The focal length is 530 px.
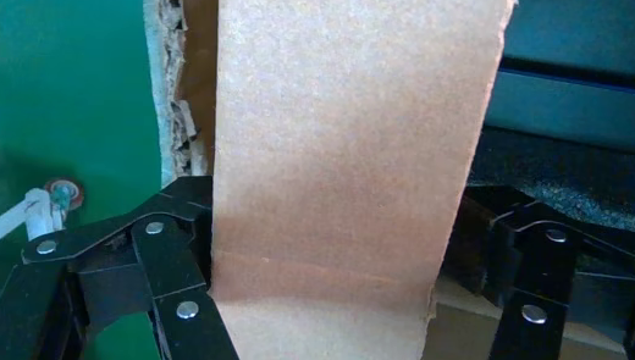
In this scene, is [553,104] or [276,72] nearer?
[276,72]

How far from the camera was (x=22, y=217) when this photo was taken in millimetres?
1255

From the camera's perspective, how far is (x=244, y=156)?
0.118 metres

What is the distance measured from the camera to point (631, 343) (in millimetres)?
115

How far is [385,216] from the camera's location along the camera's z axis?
12.3cm

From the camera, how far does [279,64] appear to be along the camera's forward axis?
0.357ft

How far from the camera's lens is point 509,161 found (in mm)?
343

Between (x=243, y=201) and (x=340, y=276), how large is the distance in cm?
3.0

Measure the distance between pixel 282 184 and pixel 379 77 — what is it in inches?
1.28

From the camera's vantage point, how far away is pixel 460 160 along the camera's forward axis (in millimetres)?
115

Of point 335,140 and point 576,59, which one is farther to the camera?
point 576,59

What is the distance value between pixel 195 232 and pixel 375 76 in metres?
0.057

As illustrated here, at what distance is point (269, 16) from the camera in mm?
105

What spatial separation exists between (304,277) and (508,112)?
11.21 inches

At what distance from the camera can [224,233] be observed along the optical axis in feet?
0.416

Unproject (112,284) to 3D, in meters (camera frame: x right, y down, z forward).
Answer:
(-0.044, 0.023, 0.115)

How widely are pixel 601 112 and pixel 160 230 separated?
33.1 centimetres

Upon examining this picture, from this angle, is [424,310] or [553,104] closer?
[424,310]

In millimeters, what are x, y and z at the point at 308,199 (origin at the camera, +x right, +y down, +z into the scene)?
(-2, 4, 122)

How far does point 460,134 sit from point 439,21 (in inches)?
0.96

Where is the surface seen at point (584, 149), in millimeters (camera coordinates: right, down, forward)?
(177, -21, 361)
